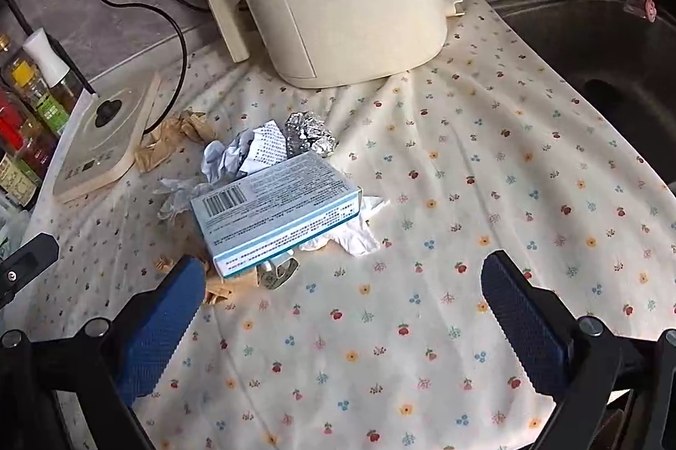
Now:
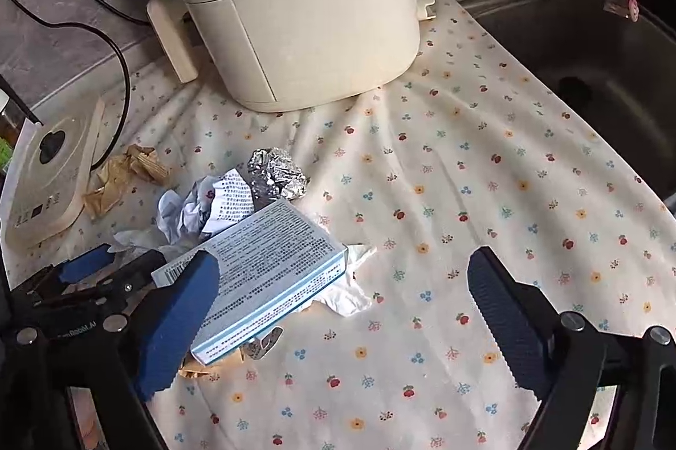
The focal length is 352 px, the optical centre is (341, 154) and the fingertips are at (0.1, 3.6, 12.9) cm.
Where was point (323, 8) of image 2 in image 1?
out of view
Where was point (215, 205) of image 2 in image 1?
[253, 147]
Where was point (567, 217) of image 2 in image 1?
[566, 186]
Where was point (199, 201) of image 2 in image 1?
[240, 145]
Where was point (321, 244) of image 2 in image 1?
[339, 184]
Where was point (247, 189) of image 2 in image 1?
[282, 139]
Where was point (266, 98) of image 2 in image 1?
[307, 74]
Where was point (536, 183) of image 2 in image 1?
[539, 155]
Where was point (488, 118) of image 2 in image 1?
[501, 99]
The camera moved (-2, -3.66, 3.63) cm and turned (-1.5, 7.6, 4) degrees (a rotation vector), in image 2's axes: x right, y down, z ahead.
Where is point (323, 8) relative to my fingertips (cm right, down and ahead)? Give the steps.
Match in image 1: out of view, so can't triangulate
Depth ≈ 24.6 cm
Right of the camera ≈ -1.4 cm
Down from the camera ≈ -10.9 cm
Offset = (right, down, depth) - fingertips = (-1.4, -10.9, 24.6) - (0.1, 3.6, 12.9) = (-1.5, -14.5, 11.7) cm
Would closing now pinch that exact spot? no
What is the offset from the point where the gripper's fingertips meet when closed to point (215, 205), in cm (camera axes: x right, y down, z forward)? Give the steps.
Match in image 1: (253, 147)
Lens distortion: small
With the camera's turn undone = (253, 147) rotated by (1.5, -7.6, -4) degrees = (201, 145)
Shift in y = 145 - 205 = -60 px
Pixels from centre = 145 - 154 = -9 px
Depth = (focal length × move down - pixels from centre × move ahead) / shift = (352 × (-3.66) - (-9) × 3.63) / (-60) = (-1288.32 - (-32.67)) / (-60) = -1255.65 / (-60) = 20.9 cm
Right of the camera ≈ -8.0 cm
Down from the camera ≈ 3.2 cm
Offset = (right, down, depth) - fingertips = (-8.0, 3.2, 20.9) - (0.1, 3.6, 12.9) = (-8.1, -0.4, 8.0) cm
Would closing now pinch that exact spot? no
